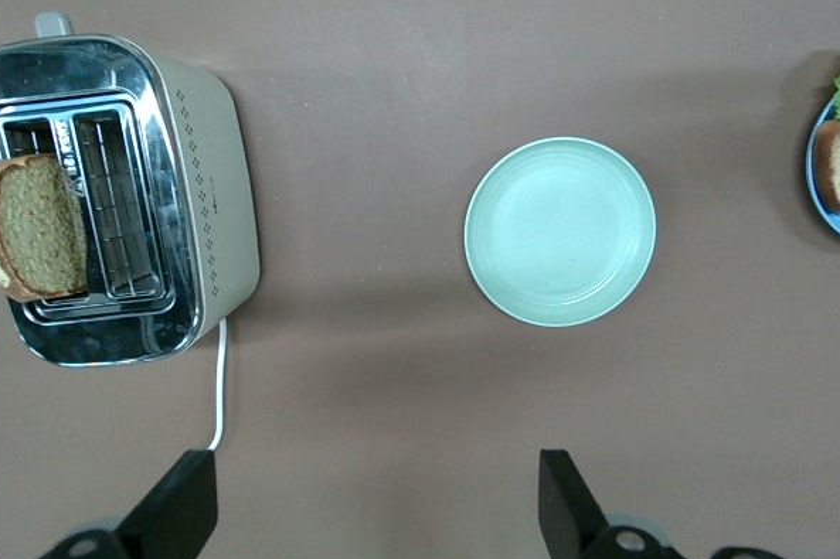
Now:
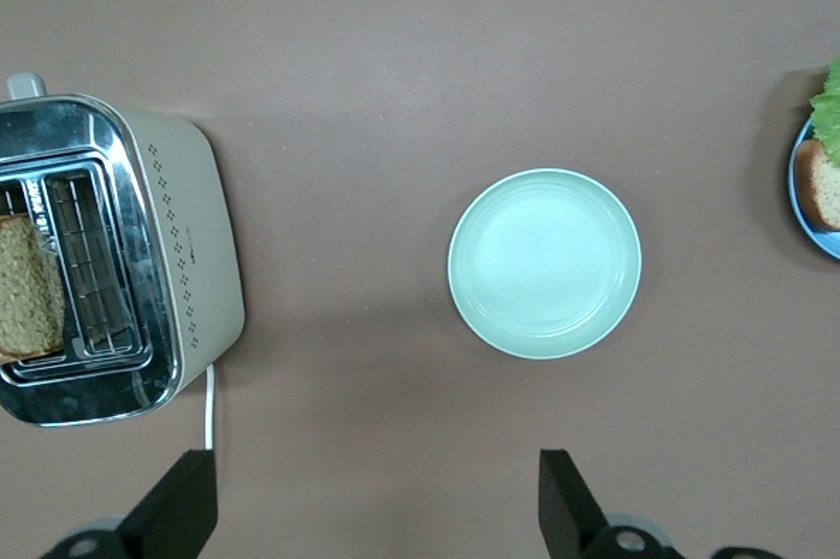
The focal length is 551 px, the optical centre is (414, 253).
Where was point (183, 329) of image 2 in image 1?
[205, 276]
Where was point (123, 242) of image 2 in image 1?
[150, 186]
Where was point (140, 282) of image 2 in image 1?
[166, 227]
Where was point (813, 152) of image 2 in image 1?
[834, 132]
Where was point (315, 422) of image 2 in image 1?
[324, 380]
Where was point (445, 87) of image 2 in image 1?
[470, 50]
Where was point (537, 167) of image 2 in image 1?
[558, 136]
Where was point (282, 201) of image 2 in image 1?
[301, 159]
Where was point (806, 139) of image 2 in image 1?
[828, 119]
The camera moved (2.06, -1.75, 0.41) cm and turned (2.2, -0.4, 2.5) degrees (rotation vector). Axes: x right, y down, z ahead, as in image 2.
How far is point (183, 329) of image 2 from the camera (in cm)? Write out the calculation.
Same point in image 1: (205, 276)
Lens distortion: small
Without the rotation = (205, 276) rotated by (-2.2, 0.4, -2.5) degrees = (211, 306)
Disparity in x = 211 − 183 = 28 px
Pixels from centre = 211 − 414 = -203 px
Depth = (focal length × move right − pixels from centre × move ahead) / disparity = (551 × 2.06 − (-203) × 0.41) / 28 = (1135.06 − (-83.23)) / 28 = 1218.29 / 28 = 43.5 cm
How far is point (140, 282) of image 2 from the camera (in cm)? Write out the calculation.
Same point in image 1: (166, 227)
Lens distortion: small
Without the rotation = (166, 227) rotated by (-2.2, 0.4, -2.5) degrees = (170, 259)
Disparity in x = 170 − 140 = 30 px
Pixels from centre = 170 − 414 = -244 px
Depth = (focal length × move right − pixels from centre × move ahead) / disparity = (551 × 2.06 − (-244) × 0.41) / 30 = (1135.06 − (-100.04)) / 30 = 1235.1 / 30 = 41.2 cm
